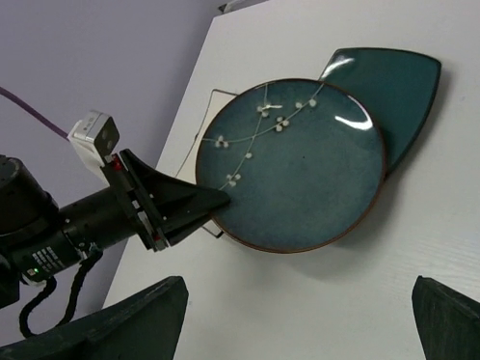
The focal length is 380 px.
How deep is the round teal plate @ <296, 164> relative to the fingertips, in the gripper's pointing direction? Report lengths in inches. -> roughly 10.3in
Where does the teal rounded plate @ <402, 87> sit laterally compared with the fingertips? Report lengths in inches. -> right 4.6in
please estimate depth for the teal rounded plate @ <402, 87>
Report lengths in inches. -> roughly 16.8in
